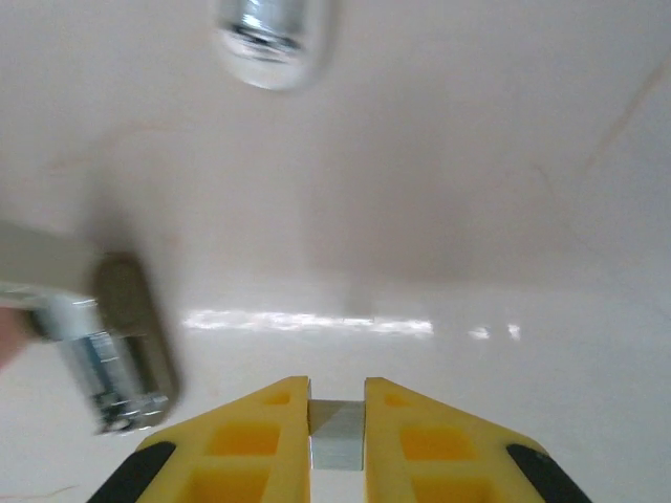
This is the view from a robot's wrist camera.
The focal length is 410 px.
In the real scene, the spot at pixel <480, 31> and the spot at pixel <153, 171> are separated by 99 millimeters, point to point.
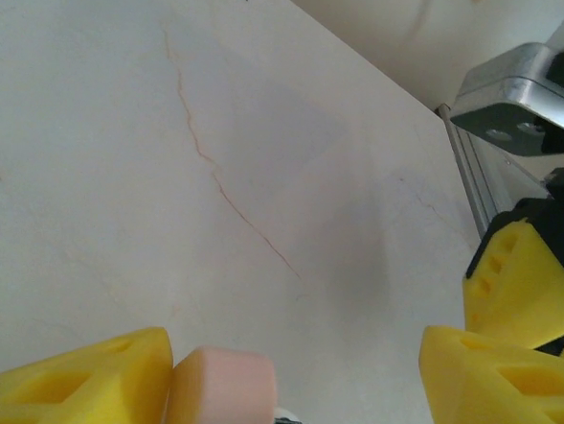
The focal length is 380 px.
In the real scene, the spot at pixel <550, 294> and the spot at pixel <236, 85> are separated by 217 millimeters, point to point.
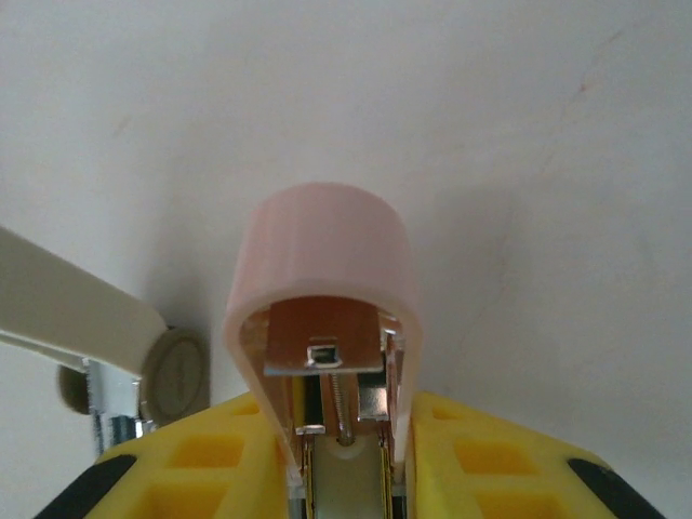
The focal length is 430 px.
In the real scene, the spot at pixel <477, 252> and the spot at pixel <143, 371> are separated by 84 millimeters, point to point.
